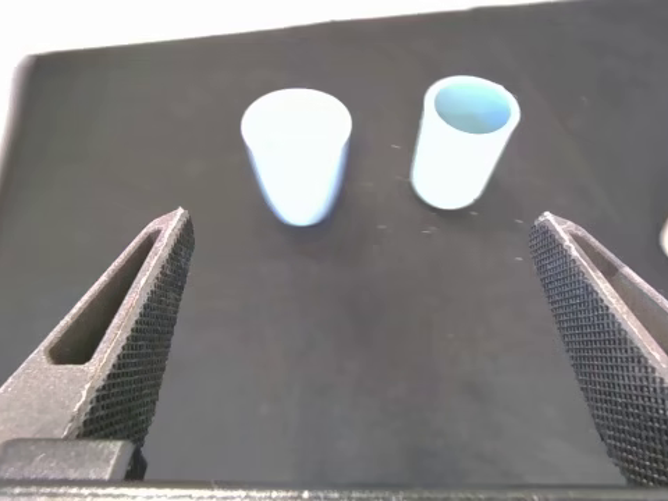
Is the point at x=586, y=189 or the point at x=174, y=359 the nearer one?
point at x=174, y=359

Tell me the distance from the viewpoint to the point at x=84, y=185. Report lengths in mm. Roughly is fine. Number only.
447

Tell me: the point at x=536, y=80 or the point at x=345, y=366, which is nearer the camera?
point at x=345, y=366

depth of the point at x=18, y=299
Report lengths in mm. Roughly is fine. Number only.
376

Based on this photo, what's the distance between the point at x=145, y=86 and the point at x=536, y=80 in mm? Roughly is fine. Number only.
459

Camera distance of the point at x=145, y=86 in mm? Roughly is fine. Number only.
531

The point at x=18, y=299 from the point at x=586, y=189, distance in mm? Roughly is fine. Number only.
530

